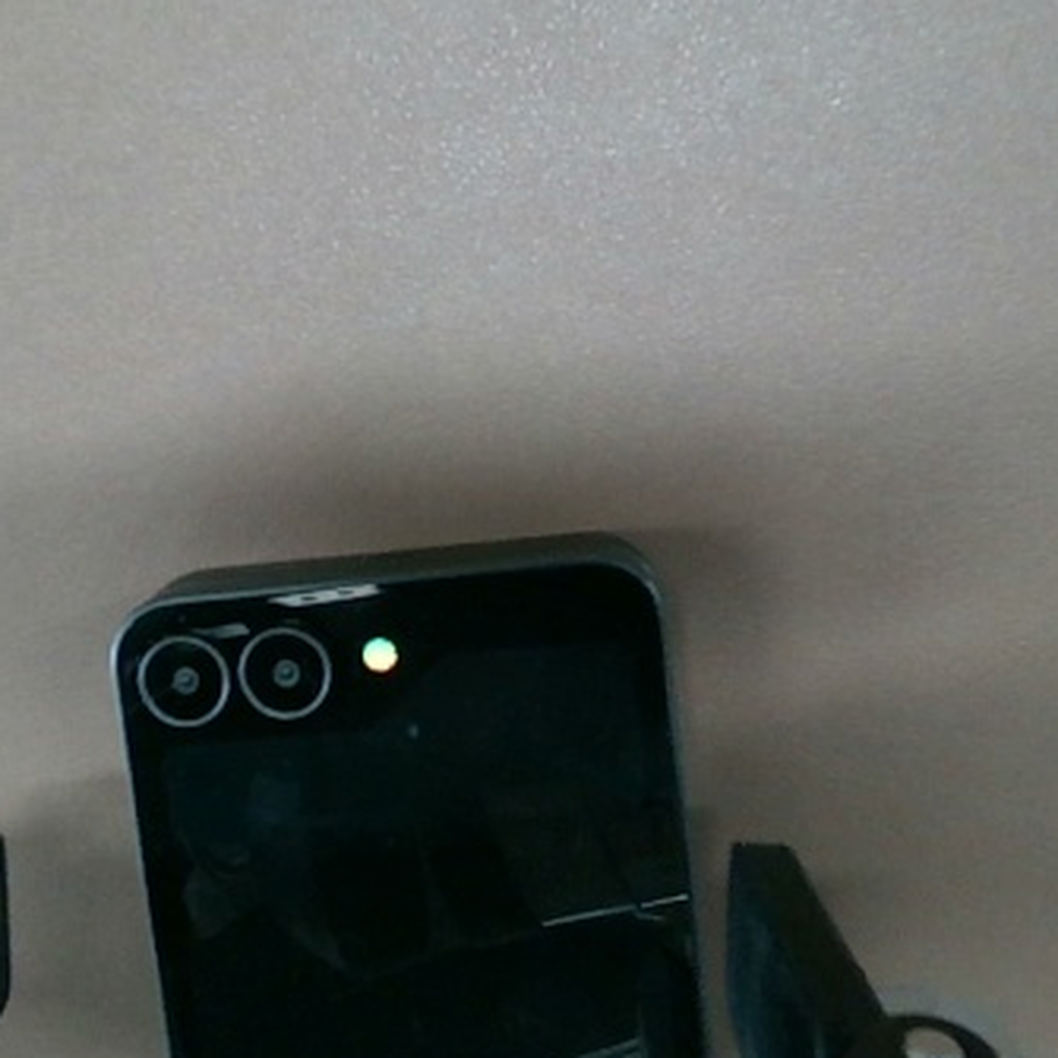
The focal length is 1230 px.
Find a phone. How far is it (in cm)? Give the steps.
Position in the image: (408, 794)
Opposite edges: (148, 890), (682, 837)
Size in the image = √((682 − 148)² + (890 − 837)²) = 537 px
Physical size ≈ 6.9 cm
Depth = focal length × physical size / size in the image = 1230 × 6.9 / 537 = 15.8 cm
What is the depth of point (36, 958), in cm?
17.9
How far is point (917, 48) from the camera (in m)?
0.157
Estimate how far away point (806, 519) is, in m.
0.164
